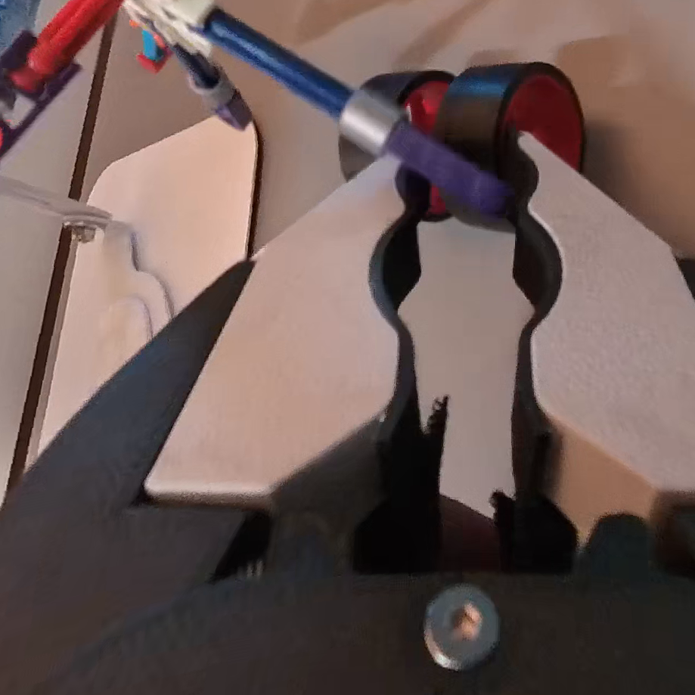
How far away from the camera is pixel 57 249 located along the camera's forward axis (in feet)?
1.384

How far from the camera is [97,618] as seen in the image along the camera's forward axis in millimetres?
66

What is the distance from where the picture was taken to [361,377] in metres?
0.079

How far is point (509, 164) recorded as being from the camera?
0.385 feet

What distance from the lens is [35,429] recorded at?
0.399 m

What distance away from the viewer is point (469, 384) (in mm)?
177

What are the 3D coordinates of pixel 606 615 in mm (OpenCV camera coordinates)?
(22, 21, 53)

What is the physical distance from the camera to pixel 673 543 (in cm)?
6.2

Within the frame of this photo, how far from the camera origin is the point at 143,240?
0.330 metres

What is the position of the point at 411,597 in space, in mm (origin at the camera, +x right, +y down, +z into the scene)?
(6, 20, 57)

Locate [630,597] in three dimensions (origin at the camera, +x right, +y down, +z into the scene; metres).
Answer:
(0.024, 0.020, 0.053)

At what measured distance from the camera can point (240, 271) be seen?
0.317 ft
